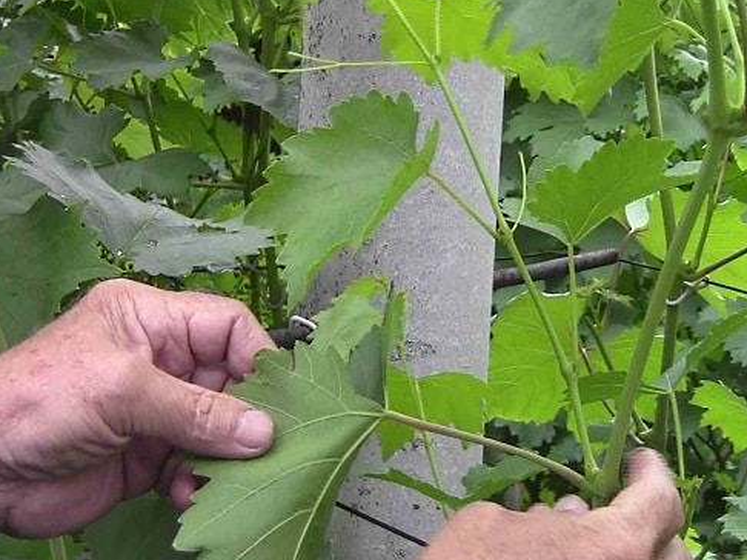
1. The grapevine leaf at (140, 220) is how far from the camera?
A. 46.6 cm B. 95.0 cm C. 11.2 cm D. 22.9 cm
B. 95.0 cm
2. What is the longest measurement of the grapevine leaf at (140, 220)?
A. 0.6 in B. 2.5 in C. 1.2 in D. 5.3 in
D. 5.3 in
